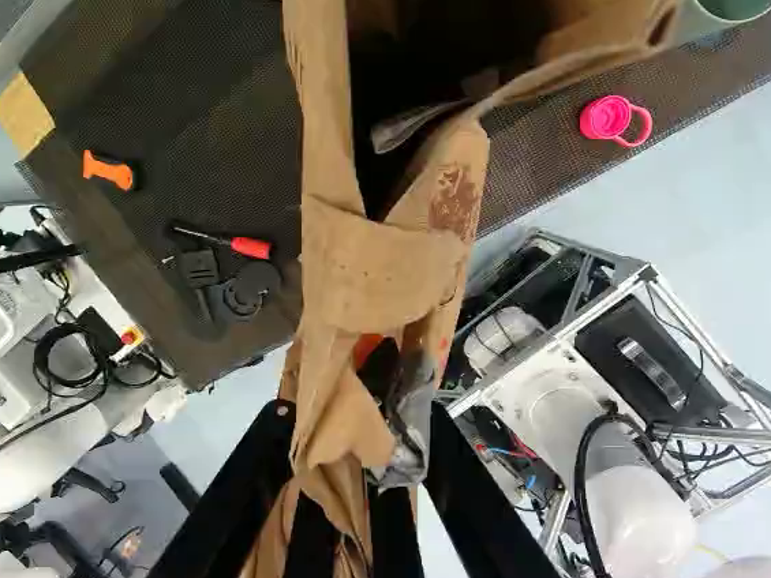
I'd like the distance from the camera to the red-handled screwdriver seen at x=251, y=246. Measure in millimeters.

505 mm

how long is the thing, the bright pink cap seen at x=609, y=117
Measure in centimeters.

9.1 cm

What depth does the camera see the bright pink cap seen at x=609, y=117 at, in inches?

15.7 in

